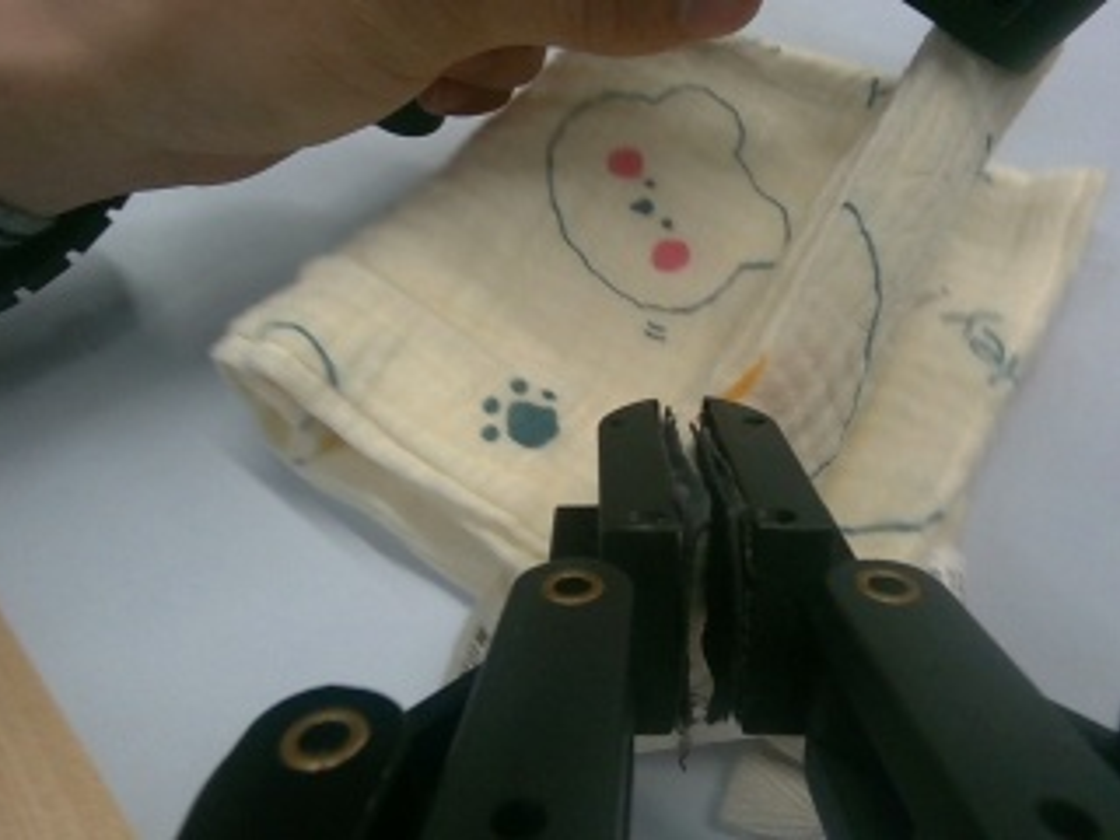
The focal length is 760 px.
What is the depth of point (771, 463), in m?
0.09
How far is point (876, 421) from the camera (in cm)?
14.8
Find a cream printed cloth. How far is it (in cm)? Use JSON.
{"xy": [726, 222], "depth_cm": 17.3}
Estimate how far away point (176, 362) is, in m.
0.20
